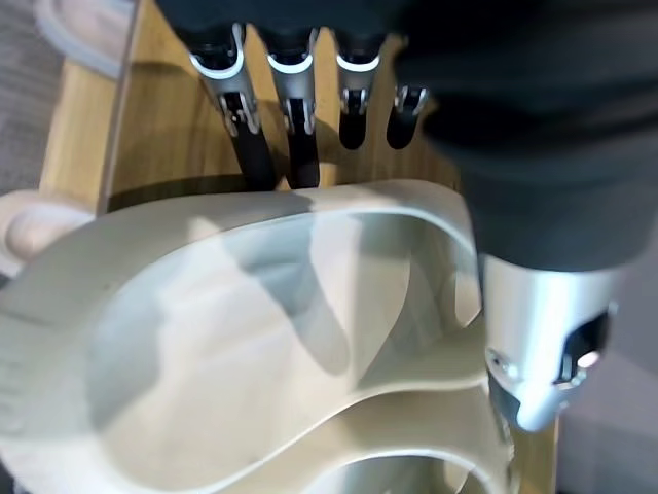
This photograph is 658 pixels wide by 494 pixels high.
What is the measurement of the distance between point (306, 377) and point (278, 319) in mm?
31

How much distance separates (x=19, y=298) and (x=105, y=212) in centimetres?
4.2

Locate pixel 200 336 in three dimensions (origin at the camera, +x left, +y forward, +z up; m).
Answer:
(0.057, 0.138, -0.030)

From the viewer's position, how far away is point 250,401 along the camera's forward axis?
0.475 ft

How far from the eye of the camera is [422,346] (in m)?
0.15

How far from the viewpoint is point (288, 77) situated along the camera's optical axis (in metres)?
0.11

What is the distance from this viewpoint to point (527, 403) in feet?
0.32

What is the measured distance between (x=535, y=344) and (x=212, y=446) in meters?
0.12

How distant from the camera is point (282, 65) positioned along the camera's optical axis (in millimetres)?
106

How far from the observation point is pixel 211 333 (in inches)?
5.47

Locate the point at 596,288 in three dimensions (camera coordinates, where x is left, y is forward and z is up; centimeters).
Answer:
(-5.7, 7.1, -0.5)

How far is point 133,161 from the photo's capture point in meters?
0.12

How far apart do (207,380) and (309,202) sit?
0.296 ft

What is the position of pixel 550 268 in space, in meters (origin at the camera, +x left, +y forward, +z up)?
(-0.046, 0.069, 0.000)

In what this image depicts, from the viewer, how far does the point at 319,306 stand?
0.15 meters

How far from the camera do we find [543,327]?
79mm

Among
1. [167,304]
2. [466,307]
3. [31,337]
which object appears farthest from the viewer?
[466,307]

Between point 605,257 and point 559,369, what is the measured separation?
0.04 m

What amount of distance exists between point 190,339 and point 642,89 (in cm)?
15.1

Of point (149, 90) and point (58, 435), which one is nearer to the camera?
point (58, 435)

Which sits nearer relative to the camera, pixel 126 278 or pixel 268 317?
pixel 126 278

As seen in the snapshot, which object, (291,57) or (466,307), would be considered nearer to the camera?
(291,57)

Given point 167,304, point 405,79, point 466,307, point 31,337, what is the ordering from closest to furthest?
point 405,79 < point 31,337 < point 167,304 < point 466,307
